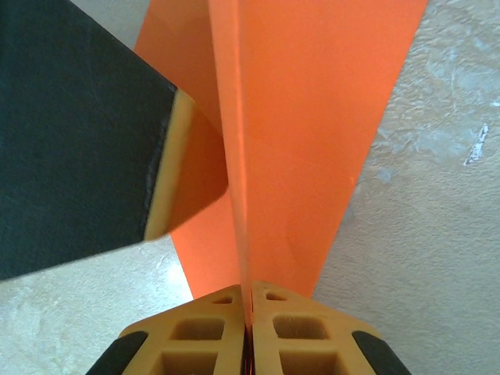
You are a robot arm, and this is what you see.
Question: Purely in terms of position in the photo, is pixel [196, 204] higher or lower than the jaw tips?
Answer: Higher

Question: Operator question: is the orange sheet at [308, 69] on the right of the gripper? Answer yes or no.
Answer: Yes

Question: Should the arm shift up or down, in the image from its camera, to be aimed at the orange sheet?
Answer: Up

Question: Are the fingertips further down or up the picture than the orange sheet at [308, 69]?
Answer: Down

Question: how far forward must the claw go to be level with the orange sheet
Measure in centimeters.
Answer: Approx. 3.2 cm

